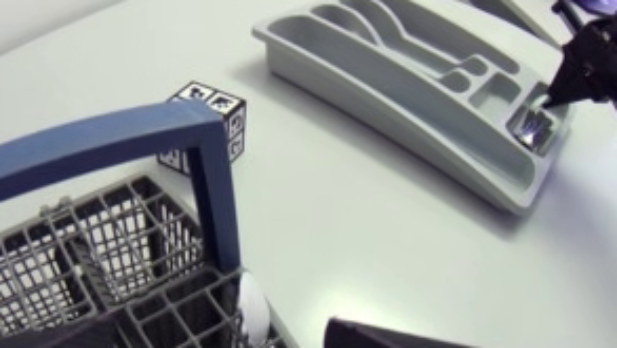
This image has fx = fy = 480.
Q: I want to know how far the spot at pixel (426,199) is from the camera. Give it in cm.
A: 45.1
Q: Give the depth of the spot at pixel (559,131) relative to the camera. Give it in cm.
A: 52.9
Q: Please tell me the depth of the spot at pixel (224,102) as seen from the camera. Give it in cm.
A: 41.6
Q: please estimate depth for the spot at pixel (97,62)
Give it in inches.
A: 21.9
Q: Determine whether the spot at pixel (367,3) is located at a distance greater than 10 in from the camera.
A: yes
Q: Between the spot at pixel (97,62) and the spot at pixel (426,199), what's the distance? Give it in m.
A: 0.427
